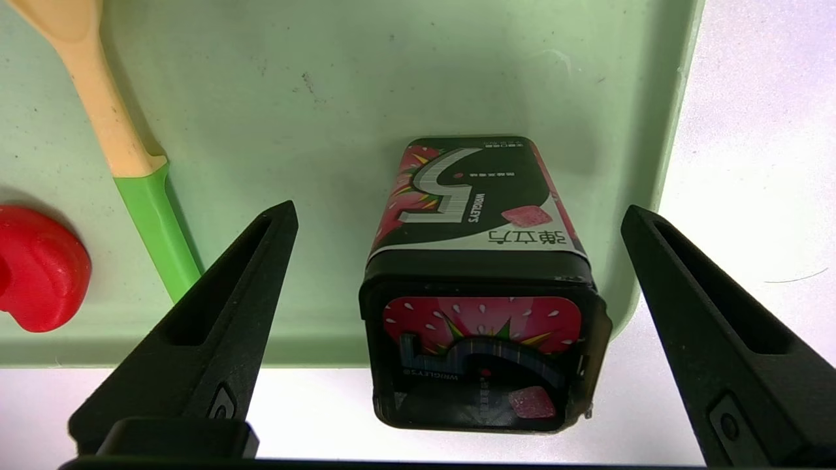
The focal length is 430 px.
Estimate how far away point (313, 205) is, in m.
0.157
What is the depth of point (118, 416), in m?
0.064
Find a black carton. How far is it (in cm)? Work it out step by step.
Pixel: (479, 288)
Endpoints: (362, 284), (595, 284)
Size in the image = 595 - 362 = 233 px
Physical size ≈ 3.9 cm
Distance = focal length · physical size / size in the image = 430 · 3.9 / 233 = 7.2 cm
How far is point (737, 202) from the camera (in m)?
0.147
